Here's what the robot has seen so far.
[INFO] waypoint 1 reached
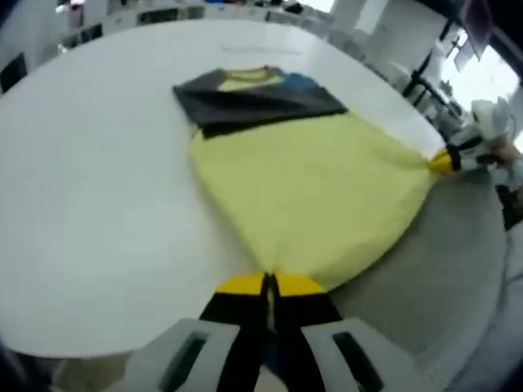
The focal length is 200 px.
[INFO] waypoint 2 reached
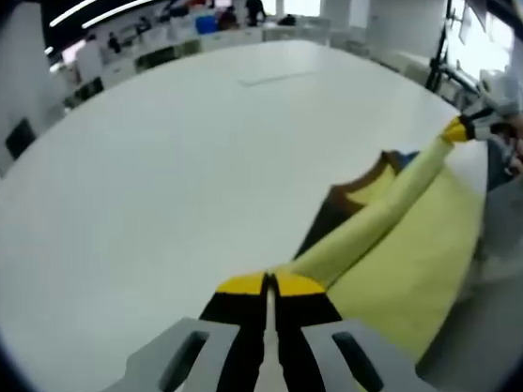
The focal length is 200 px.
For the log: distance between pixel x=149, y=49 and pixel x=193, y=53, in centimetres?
Around 63.5 centimeters, point to point.

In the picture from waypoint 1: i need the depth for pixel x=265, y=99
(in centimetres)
Roughly 31.0 centimeters from the viewpoint.

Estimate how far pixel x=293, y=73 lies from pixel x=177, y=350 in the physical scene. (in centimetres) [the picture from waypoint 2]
roughly 62.4 centimeters

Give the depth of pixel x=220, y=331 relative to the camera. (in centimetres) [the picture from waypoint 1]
6.0 centimeters.

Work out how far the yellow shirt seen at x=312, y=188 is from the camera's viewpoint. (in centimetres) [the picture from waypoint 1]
The camera is 22.1 centimeters from the yellow shirt seen at x=312, y=188.

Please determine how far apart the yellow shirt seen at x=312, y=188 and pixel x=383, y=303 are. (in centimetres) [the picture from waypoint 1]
Approximately 17.0 centimeters.

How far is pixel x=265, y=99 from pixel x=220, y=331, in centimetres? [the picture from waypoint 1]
About 32.8 centimeters.

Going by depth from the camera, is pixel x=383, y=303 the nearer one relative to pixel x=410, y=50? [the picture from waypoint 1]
yes

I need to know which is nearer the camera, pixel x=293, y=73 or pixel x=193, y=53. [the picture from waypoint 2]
Pretty sure it's pixel x=293, y=73.

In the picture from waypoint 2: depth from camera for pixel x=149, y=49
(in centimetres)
Roughly 141.7 centimeters from the viewpoint.

